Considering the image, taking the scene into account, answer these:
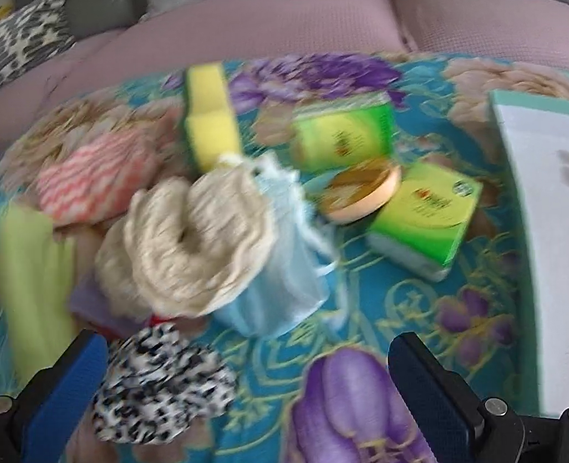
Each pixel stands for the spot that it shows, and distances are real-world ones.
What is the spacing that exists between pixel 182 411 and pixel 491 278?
6.76 inches

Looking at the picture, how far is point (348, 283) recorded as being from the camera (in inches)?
7.20

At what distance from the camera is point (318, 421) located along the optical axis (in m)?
0.142

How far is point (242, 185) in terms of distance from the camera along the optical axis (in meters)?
0.152

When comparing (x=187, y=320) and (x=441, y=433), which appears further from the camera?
(x=187, y=320)

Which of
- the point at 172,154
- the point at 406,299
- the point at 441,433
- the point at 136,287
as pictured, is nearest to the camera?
the point at 441,433

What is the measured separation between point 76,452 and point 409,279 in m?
0.213

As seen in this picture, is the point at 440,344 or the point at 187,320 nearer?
the point at 440,344

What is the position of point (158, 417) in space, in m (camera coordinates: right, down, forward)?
(-0.052, 0.080, 0.123)

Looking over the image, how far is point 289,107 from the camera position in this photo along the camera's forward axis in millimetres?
295

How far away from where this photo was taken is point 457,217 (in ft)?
0.550

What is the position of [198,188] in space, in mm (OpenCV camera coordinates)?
(-39, -20, 153)

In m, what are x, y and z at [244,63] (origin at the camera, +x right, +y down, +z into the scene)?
(-0.044, -0.206, 0.382)

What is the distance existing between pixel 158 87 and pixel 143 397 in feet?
1.252

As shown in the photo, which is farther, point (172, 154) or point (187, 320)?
point (172, 154)

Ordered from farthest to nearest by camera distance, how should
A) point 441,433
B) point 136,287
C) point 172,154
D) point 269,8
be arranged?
point 269,8 → point 172,154 → point 136,287 → point 441,433

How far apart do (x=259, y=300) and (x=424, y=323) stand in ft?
0.278

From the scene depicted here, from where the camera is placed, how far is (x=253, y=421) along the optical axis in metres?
0.147

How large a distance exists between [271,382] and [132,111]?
345 mm

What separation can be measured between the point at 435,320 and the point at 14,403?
177 millimetres

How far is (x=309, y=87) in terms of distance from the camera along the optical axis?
0.312 metres

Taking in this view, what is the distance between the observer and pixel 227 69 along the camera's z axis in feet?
1.249

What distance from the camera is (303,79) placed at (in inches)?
12.73
